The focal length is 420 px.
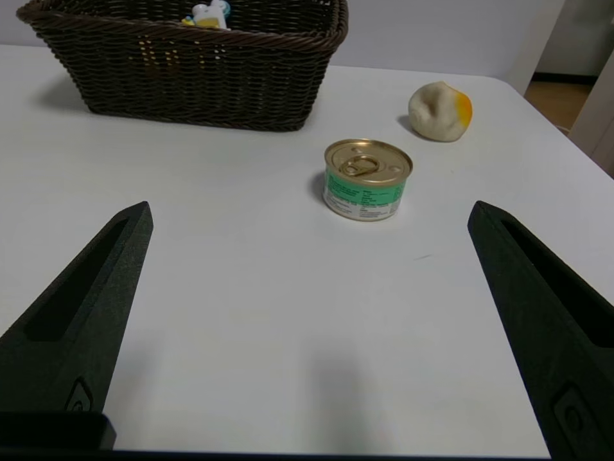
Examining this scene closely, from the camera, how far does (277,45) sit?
0.352m

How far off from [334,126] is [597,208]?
0.845ft

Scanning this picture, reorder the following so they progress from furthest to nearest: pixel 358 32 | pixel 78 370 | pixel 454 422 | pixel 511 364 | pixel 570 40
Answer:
1. pixel 570 40
2. pixel 358 32
3. pixel 511 364
4. pixel 454 422
5. pixel 78 370

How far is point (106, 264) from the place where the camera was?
0.308 ft

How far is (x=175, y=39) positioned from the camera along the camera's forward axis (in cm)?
35.0

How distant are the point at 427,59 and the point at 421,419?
0.571m

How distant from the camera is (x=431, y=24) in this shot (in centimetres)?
61.2

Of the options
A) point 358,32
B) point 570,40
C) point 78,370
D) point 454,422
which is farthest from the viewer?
point 570,40

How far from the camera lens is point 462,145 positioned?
46.1 centimetres

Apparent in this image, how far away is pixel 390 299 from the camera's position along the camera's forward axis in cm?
26.8

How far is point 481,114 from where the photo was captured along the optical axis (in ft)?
1.764

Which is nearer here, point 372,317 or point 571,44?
point 372,317

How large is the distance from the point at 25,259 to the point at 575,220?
42.3cm

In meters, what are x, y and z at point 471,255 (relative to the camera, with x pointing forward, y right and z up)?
(0.313, 0.118, -0.018)

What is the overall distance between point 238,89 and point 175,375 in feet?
0.916

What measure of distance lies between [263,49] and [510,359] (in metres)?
0.296

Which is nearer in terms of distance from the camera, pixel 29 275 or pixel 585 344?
pixel 585 344

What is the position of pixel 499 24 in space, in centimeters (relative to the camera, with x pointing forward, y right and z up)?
(61.6, 27.1, 29.2)

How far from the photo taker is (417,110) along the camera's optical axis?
0.460 m

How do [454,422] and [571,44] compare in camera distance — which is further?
[571,44]

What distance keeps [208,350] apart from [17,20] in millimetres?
642

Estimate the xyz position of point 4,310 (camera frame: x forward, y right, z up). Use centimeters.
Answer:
(22.4, -17.3, -4.5)

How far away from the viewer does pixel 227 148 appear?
0.403 metres
